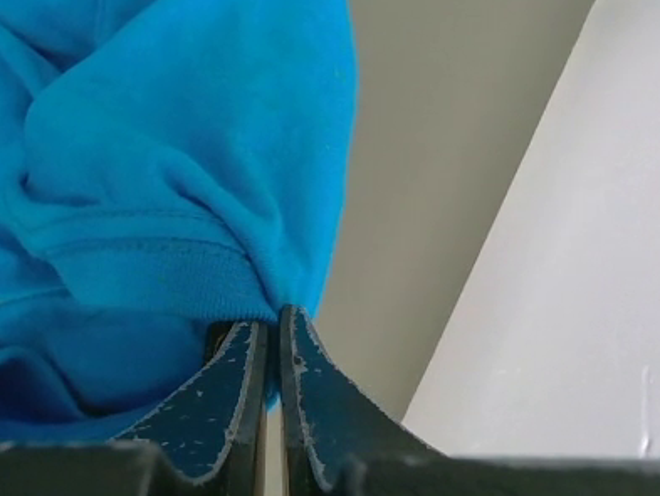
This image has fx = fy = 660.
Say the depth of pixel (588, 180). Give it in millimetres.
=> 467
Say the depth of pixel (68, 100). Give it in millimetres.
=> 194
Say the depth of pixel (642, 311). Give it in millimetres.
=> 408
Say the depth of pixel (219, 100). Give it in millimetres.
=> 192
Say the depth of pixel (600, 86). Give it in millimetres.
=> 490
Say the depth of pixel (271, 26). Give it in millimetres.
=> 210
